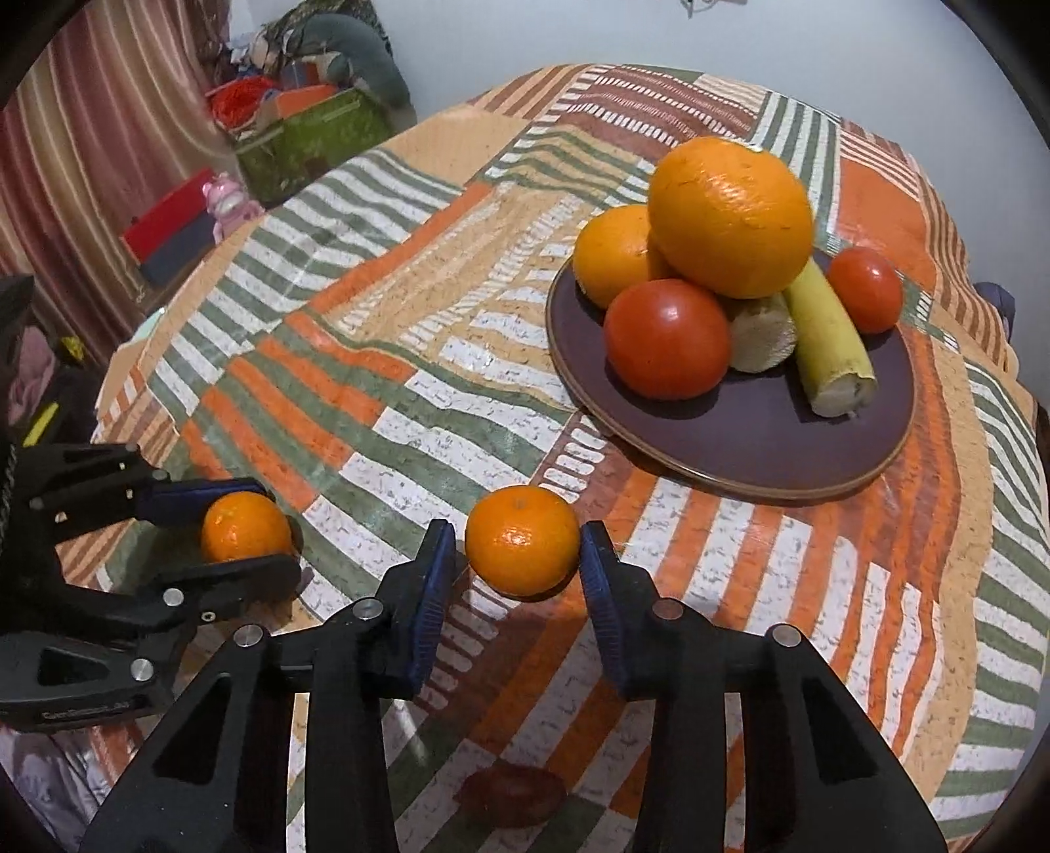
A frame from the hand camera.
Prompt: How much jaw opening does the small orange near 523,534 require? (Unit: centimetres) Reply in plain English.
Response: The physical width of the small orange near 523,534 comes out to 3.2cm.

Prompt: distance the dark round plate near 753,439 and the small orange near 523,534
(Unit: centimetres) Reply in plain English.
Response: The small orange near 523,534 lies at a distance from the dark round plate near 753,439 of about 9.8cm.

